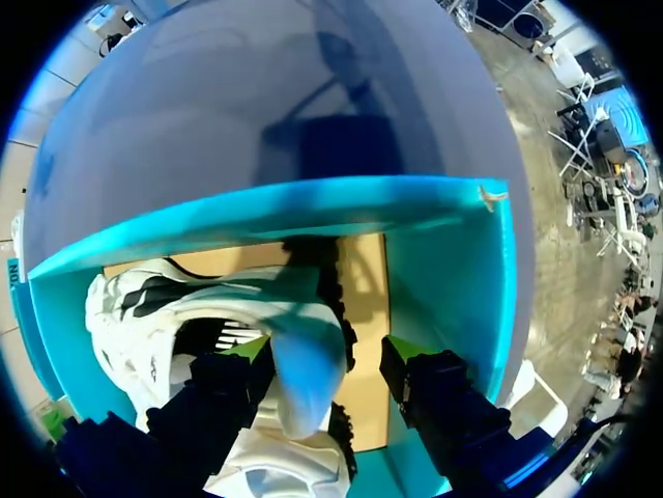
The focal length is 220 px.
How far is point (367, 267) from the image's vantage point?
0.188 meters

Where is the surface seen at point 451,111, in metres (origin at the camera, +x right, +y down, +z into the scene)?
(0.142, -0.167, 0.188)

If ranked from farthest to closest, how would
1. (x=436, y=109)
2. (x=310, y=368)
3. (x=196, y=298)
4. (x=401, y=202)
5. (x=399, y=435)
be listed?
(x=436, y=109) > (x=399, y=435) > (x=196, y=298) > (x=310, y=368) > (x=401, y=202)

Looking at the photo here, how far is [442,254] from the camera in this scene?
93mm

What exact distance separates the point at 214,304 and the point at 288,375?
54mm

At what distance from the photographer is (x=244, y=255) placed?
0.601 feet

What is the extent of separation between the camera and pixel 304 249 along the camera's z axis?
0.608 ft

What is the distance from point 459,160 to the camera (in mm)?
191

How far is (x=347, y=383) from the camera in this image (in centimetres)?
19.4

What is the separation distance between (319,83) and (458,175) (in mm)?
176

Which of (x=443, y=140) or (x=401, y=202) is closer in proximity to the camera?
(x=401, y=202)

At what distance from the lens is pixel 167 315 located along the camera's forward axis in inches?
3.50

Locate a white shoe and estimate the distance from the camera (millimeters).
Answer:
(198,312), 96 millimeters

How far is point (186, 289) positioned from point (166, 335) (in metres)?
0.054

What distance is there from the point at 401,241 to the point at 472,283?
8.1cm

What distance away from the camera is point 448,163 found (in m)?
0.191

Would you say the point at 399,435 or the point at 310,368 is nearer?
the point at 310,368

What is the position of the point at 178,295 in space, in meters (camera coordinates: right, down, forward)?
(-0.108, 0.029, 0.128)

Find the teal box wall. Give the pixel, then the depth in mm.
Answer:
(445,281), 92 mm
